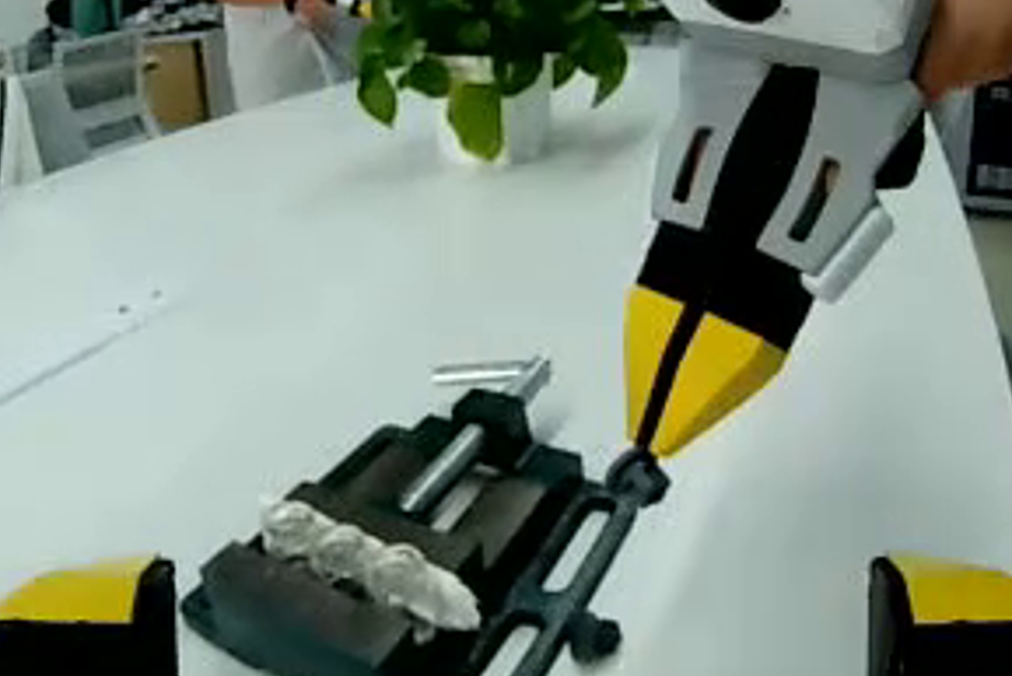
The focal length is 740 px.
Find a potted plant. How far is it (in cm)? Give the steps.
Location: (495, 15)
Edge pixels: (357, 59), (614, 24)
Apparent span = sqrt((614 - 357)^2 + (59 - 24)^2) = 259 px
True span: about 28.5 cm
Depth = focal length * true span / apparent span = 740 * 28.5 / 259 = 81.4 cm
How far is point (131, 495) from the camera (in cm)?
31.9
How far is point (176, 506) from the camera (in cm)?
31.4
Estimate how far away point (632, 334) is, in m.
0.227
